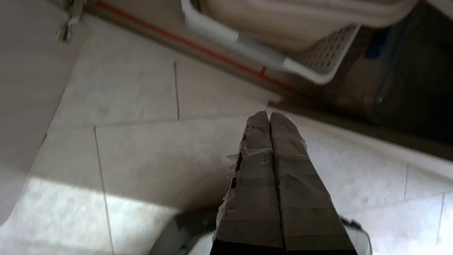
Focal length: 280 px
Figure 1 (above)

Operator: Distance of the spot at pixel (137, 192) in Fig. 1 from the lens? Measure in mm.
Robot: It's roughly 682 millimeters from the lens.
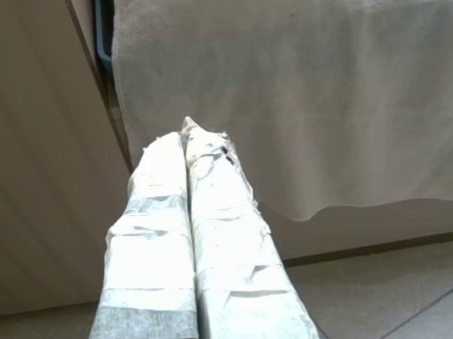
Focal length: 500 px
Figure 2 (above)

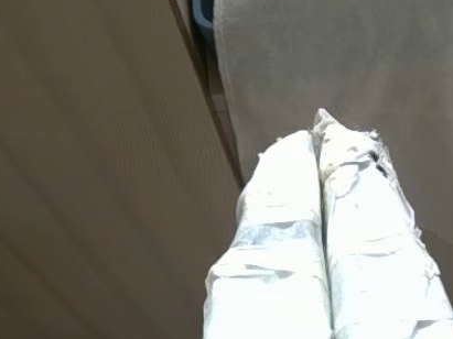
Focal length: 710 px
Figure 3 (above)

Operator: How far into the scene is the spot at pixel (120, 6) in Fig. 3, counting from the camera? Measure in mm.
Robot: The depth is 333 millimeters.
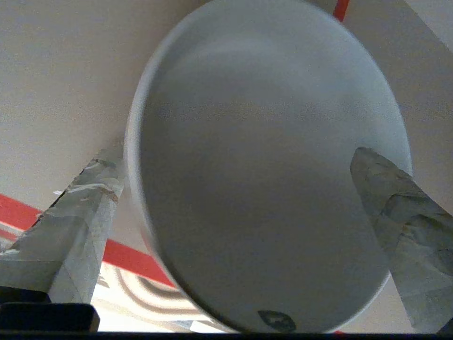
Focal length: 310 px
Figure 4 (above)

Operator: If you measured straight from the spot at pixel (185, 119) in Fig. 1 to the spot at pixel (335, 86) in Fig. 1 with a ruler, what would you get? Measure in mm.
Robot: That's roughly 347 millimeters.
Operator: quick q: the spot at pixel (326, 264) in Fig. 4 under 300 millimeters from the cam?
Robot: Yes.
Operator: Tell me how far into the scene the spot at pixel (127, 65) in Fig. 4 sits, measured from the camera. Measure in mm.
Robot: It's roughly 133 millimeters from the lens.
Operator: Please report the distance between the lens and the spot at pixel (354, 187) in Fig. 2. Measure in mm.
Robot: The depth is 535 millimeters.
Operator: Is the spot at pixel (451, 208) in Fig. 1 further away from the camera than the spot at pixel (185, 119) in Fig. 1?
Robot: Yes.
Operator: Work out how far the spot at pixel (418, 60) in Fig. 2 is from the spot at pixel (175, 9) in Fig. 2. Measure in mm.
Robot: Close to 197 millimeters.
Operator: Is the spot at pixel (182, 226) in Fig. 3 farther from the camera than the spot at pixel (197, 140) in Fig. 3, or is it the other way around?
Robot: The spot at pixel (182, 226) in Fig. 3 is farther.
